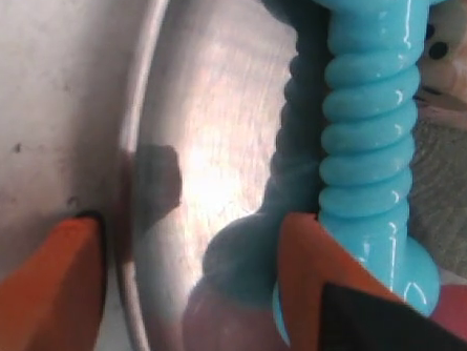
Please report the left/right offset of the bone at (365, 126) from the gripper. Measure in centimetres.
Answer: right 4.5 cm
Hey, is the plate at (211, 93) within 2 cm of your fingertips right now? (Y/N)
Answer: N
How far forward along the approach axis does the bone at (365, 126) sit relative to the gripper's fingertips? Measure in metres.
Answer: 0.027 m
